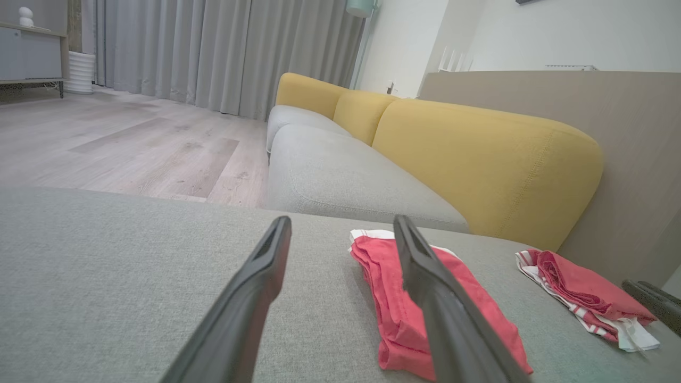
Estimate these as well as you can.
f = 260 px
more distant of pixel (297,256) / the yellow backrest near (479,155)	The yellow backrest near (479,155)
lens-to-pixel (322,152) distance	94.1 centimetres
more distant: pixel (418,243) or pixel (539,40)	Pixel (539,40)
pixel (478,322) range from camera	6.1 centimetres
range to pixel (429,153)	109.8 centimetres
